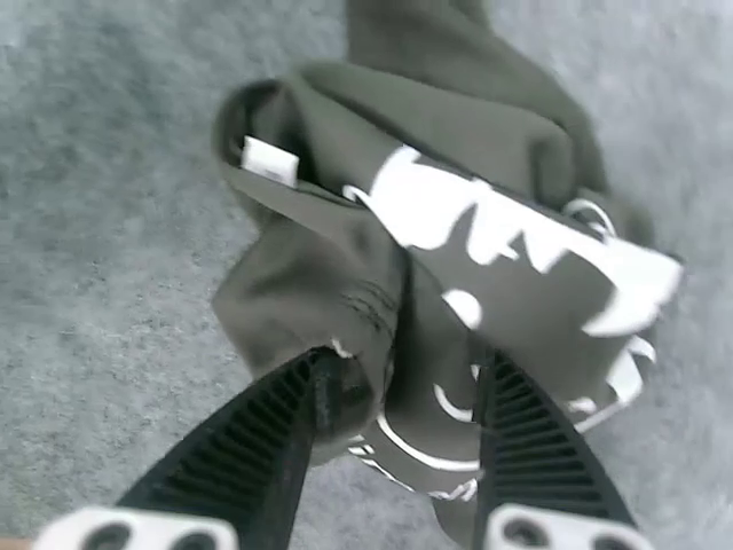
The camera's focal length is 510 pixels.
depth of the spot at column 526, row 49
about 0.176 m
Which of the two, the spot at column 672, row 183 or the spot at column 546, row 359, is further from the camera?
the spot at column 672, row 183
Check whether the distance from the camera to the spot at column 503, row 488 is below 0.05 m. Yes or no?
no
